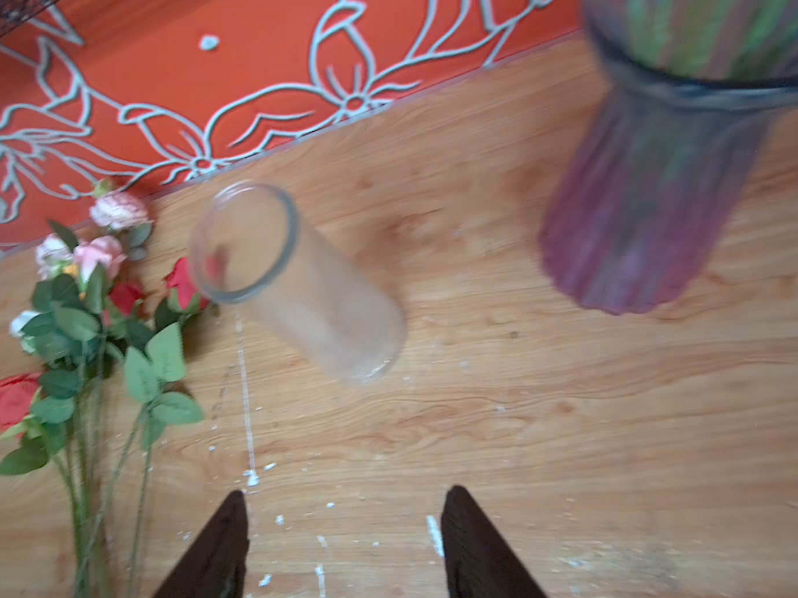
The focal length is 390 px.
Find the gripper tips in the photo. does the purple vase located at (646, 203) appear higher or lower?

higher

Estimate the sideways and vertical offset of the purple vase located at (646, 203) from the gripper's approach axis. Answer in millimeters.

161 millimeters right, then 32 millimeters up

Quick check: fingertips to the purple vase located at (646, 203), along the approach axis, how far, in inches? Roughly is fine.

5 inches

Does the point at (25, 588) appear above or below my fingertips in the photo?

below

